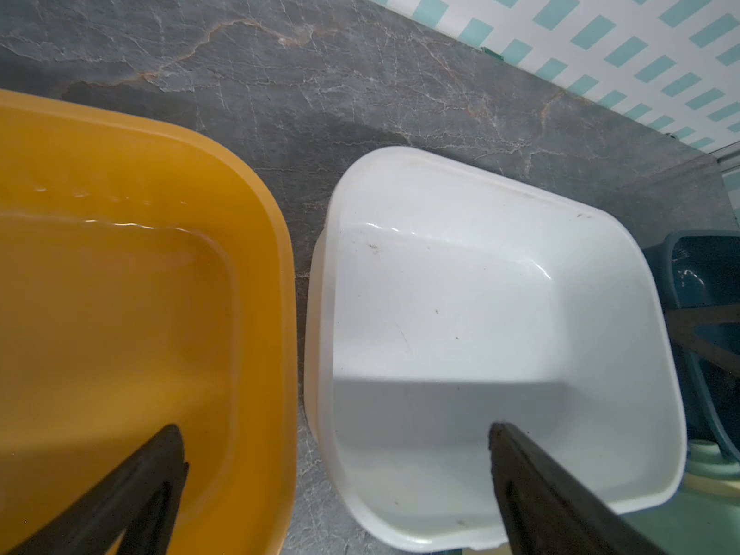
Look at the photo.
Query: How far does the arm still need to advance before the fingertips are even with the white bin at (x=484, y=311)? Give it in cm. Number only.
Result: 13.4
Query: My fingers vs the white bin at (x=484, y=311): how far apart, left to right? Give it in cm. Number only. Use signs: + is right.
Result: 11.5
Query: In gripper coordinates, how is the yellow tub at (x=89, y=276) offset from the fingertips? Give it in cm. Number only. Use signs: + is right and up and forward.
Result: (-11.5, 1.9, 6.8)
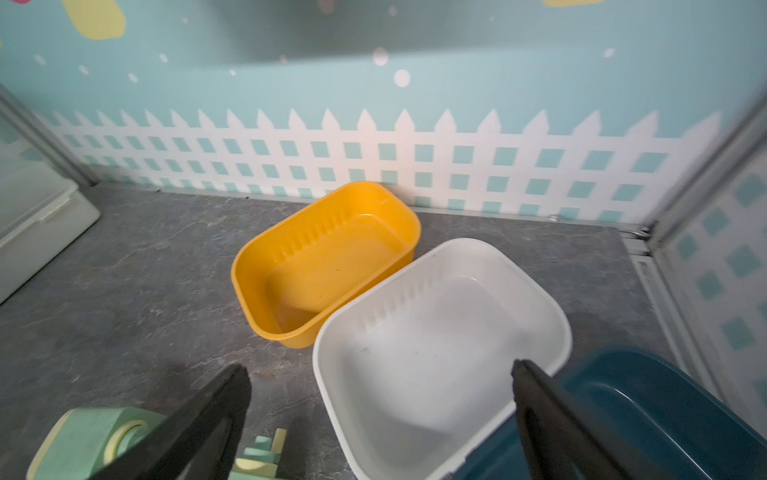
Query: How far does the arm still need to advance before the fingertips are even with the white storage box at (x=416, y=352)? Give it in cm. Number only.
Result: 17.1
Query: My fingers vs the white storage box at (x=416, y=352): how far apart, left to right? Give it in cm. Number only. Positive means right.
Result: 4.6
